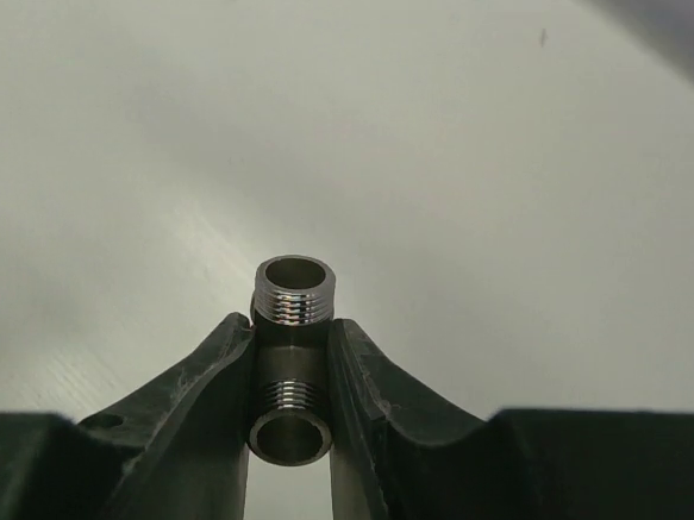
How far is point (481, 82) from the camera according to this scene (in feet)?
1.688

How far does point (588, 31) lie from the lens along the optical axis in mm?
543

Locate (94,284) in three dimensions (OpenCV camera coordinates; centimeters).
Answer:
(-21.7, 2.1, 42.2)

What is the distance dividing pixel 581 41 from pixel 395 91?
203 millimetres

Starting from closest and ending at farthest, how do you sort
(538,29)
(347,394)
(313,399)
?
1. (347,394)
2. (313,399)
3. (538,29)

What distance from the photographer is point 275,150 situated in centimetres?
47.1

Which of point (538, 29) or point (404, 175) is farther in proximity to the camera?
point (538, 29)

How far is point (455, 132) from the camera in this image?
49.7 cm

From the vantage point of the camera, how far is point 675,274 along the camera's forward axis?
19.27 inches

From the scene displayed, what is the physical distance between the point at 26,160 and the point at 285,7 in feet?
0.953

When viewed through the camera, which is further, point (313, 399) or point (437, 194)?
point (437, 194)

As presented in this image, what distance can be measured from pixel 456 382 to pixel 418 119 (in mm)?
244

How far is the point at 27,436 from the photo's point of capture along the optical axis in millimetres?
30

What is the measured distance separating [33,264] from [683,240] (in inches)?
23.04

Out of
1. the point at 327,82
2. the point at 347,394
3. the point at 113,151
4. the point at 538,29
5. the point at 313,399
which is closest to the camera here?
the point at 347,394

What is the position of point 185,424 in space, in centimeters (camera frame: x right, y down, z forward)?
(-2.1, 2.1, 6.5)

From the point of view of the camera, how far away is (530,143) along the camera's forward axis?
1.654 feet

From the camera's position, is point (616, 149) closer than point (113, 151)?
No

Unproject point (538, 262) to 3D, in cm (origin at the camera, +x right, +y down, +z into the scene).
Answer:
(17.0, 0.2, 47.5)

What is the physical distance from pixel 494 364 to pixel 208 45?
398 millimetres

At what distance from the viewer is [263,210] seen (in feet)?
1.496

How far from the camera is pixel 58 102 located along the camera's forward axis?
45.8cm

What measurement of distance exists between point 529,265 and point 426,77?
20.5cm
